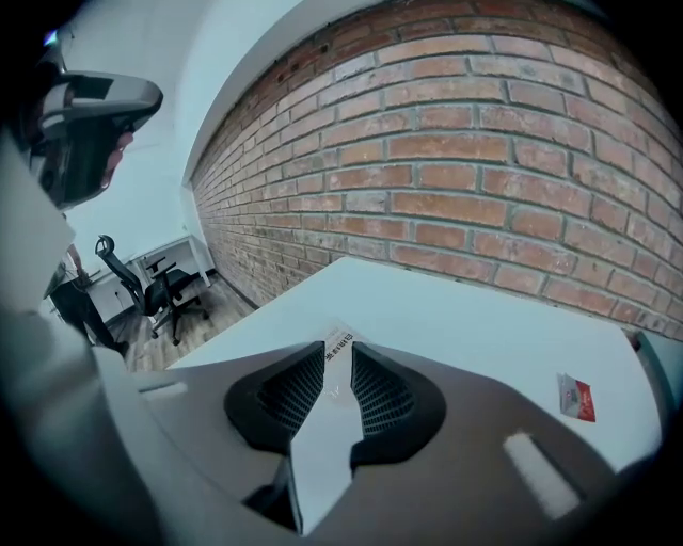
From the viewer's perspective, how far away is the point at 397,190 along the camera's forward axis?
309mm

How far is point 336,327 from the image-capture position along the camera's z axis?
0.23 metres

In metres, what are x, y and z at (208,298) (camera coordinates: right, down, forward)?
(-1.516, 0.344, 1.528)

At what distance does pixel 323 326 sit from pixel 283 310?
8.8 centimetres

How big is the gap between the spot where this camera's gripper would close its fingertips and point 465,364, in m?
0.18

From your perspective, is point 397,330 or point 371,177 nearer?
point 397,330

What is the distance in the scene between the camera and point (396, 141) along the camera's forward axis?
0.863ft

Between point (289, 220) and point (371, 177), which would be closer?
point (371, 177)

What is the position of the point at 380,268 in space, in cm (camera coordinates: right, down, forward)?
(10.1, 0.0, 39.5)

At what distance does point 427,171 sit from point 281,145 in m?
0.46

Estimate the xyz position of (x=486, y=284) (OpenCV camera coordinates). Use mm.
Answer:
(310, 34, 271)

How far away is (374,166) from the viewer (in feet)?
1.03

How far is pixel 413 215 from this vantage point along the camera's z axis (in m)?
0.31

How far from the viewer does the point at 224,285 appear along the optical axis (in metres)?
1.75

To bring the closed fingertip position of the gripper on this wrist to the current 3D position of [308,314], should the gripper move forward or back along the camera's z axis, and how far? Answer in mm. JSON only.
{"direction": "forward", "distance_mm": 159}

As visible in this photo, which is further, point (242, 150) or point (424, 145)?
point (242, 150)

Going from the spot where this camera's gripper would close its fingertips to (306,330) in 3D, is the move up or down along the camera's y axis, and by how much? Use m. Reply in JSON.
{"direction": "down", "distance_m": 0.042}

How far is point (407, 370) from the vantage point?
6.7 cm

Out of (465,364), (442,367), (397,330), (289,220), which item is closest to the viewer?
(442,367)

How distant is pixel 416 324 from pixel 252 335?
25.7cm

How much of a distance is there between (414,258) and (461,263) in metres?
0.10

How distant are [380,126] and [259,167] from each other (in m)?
0.51

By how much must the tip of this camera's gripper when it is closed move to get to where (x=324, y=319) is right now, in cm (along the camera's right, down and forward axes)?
(-1.8, 3.0, 14.5)

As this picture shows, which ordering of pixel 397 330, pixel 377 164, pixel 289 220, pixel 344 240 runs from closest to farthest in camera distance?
1. pixel 397 330
2. pixel 377 164
3. pixel 344 240
4. pixel 289 220

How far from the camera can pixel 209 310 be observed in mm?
1329

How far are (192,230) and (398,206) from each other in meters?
2.48

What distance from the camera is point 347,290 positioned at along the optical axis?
12.56 inches
